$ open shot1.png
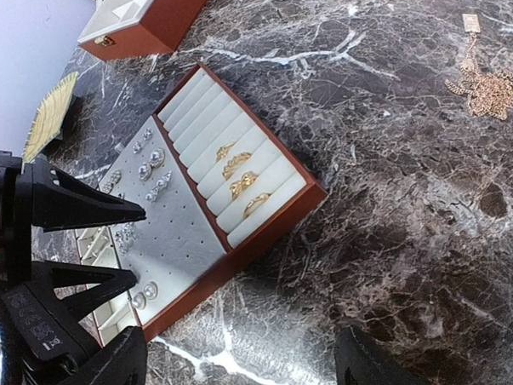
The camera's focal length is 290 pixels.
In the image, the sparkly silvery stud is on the left.
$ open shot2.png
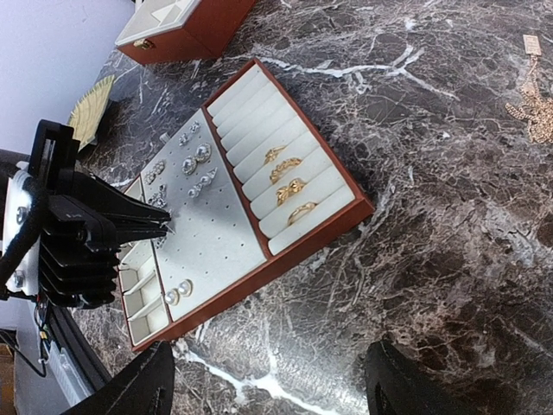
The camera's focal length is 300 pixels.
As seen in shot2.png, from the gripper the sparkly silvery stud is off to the left.
